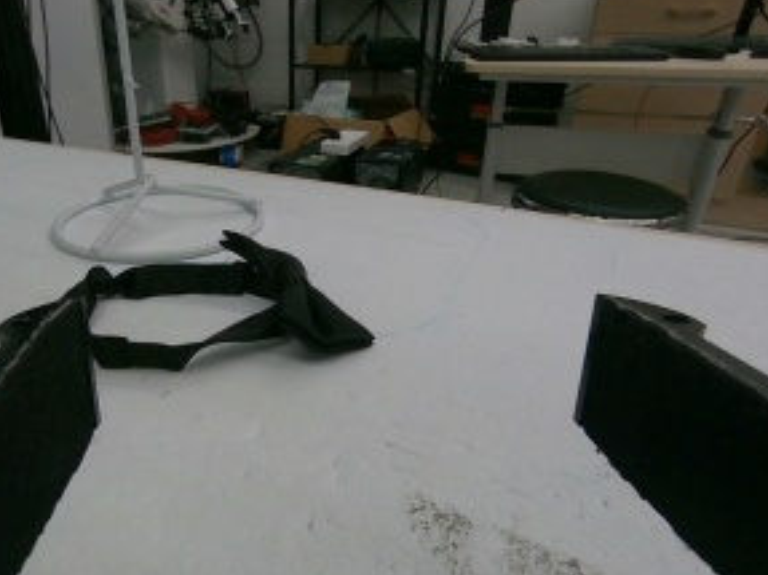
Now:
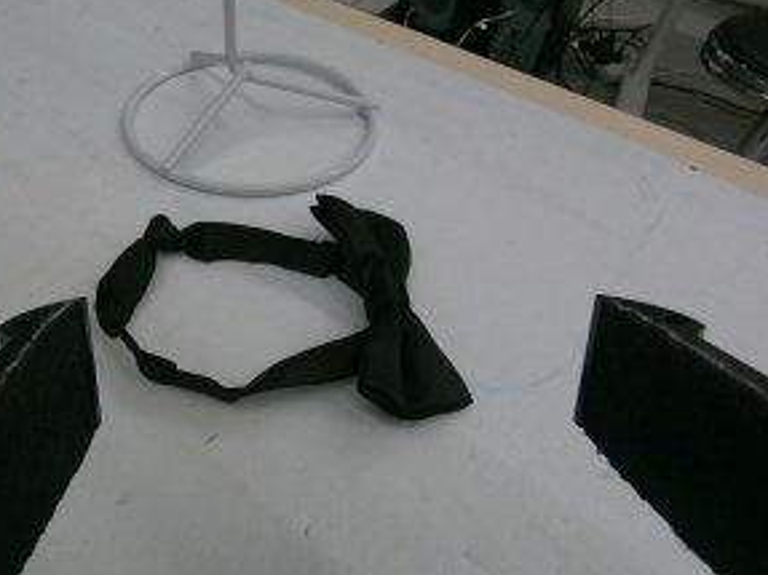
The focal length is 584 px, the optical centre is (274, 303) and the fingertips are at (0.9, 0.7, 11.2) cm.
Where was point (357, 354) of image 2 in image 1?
[275, 317]
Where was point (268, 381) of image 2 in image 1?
[210, 340]
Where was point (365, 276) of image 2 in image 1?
[271, 275]
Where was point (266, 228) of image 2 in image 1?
[186, 264]
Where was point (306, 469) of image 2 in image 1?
[250, 397]
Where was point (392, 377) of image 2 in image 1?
[306, 321]
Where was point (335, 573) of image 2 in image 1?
[290, 451]
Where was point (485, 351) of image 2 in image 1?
[378, 314]
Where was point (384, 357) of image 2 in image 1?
[296, 307]
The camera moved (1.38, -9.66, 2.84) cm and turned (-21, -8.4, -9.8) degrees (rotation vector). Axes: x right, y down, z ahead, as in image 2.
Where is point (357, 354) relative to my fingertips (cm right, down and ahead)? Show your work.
Same point in image 1: (275, 317)
Lens distortion: small
With the camera's turn undone = (275, 317) rotated by (21, 8.4, 9.8) degrees = (381, 102)
Shift in y = 102 - 354 = -252 px
Pixels from centre = 102 - 303 = -201 px
Depth = (focal length * move down - pixels from centre * move ahead) / shift = (584 * (-9.66) - (-201) * 2.84) / (-252) = (-5641.44 - (-570.84)) / (-252) = -5070.6 / (-252) = 20.1 cm
Right of the camera = (x - centre x) * depth / focal length = (357 - 274) * 20.1 / 584 = 2.9 cm
Down from the camera = (y - centre y) * depth / focal length = (354 - 303) * 20.1 / 584 = 1.8 cm
Offset = (right, down, depth) - fingertips = (2.9, 1.8, 20.1) - (0.9, 0.7, 11.2) = (2.0, 1.1, 8.9) cm
Would closing now pinch that exact spot? no
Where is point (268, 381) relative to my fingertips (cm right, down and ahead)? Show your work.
Same point in image 1: (210, 340)
Lens distortion: small
With the camera's turn undone = (210, 340) rotated by (21, 8.4, 9.8) degrees = (309, 117)
Shift in y = 117 - 381 = -264 px
Pixels from centre = 117 - 303 = -186 px
Depth = (focal length * move down - pixels from centre * move ahead) / shift = (584 * (-9.66) - (-186) * 2.84) / (-264) = (-5641.44 - (-528.24)) / (-264) = -5113.2 / (-264) = 19.4 cm
Right of the camera = (x - centre x) * depth / focal length = (268 - 274) * 19.4 / 584 = -0.2 cm
Down from the camera = (y - centre y) * depth / focal length = (381 - 303) * 19.4 / 584 = 2.6 cm
Offset = (right, down, depth) - fingertips = (-0.2, 2.6, 19.4) - (0.9, 0.7, 11.2) = (-1.1, 1.9, 8.2) cm
Would closing now pinch that exact spot? no
